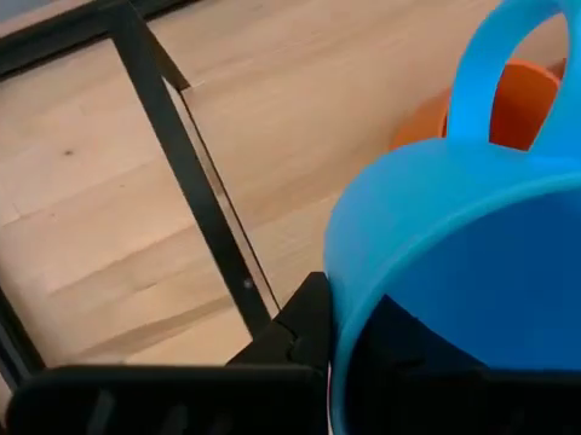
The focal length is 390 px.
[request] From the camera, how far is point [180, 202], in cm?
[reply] Approximately 32.7 cm
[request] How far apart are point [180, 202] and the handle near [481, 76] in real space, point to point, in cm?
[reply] Approximately 25.8 cm
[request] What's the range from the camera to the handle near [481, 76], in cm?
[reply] Approximately 12.1 cm
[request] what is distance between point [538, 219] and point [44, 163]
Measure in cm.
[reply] Approximately 33.6 cm
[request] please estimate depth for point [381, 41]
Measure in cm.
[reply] Approximately 29.0 cm
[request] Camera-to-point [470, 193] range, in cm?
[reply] Approximately 7.4 cm
